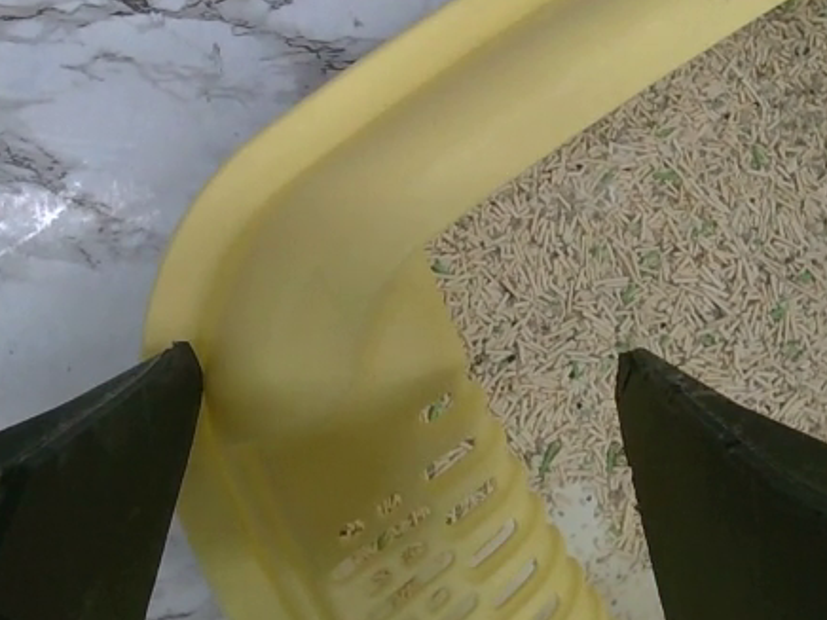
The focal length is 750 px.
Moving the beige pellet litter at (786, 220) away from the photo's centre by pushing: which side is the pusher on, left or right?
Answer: left
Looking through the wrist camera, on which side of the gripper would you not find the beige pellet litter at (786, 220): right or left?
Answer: left
